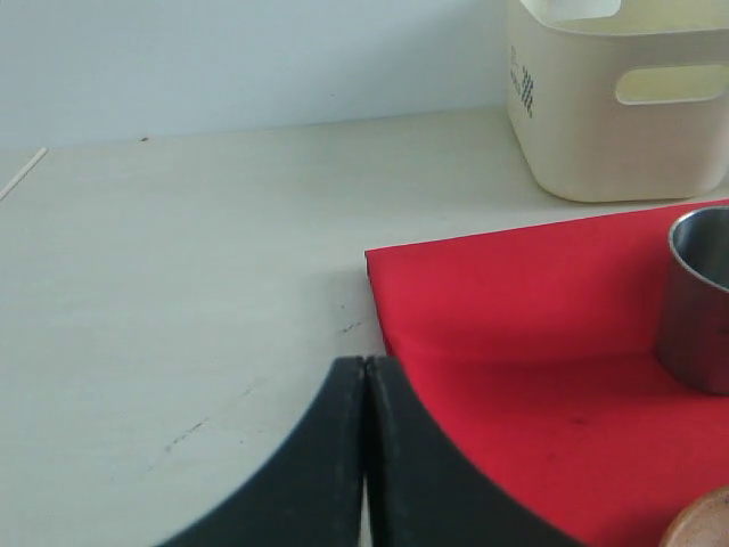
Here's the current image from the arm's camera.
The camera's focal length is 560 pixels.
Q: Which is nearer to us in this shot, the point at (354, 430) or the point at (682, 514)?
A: the point at (354, 430)
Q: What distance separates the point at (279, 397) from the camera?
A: 13.4 inches
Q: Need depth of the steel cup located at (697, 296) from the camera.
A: 11.1 inches
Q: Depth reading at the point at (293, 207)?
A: 20.5 inches
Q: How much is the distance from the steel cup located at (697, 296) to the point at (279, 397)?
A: 9.2 inches
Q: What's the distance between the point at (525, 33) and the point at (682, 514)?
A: 15.7 inches
